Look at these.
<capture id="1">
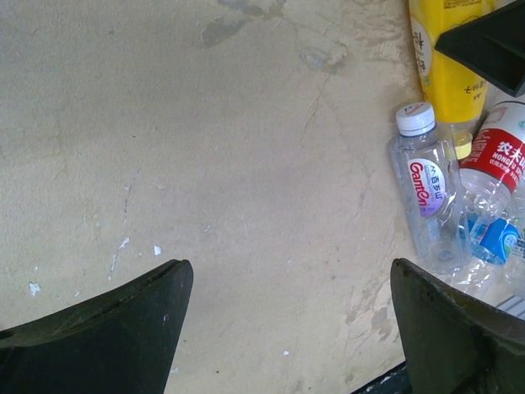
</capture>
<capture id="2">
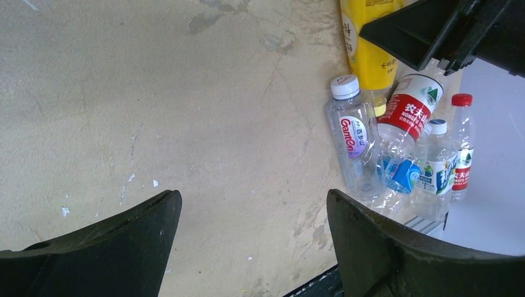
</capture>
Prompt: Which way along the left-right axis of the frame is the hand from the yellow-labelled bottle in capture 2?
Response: left

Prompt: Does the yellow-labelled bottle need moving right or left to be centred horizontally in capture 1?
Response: left

